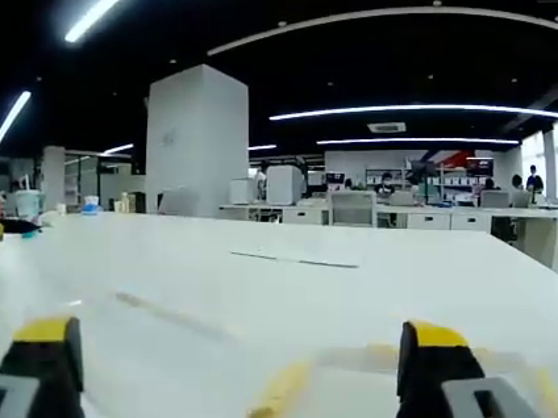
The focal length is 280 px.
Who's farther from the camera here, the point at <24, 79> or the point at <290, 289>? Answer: point at <24, 79>
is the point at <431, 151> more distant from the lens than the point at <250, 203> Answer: Yes.
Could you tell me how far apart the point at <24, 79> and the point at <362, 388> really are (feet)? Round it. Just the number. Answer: 16
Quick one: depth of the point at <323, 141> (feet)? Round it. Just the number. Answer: 18
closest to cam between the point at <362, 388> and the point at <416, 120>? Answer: point at <362, 388>
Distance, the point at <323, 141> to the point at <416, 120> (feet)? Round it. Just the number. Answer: 7
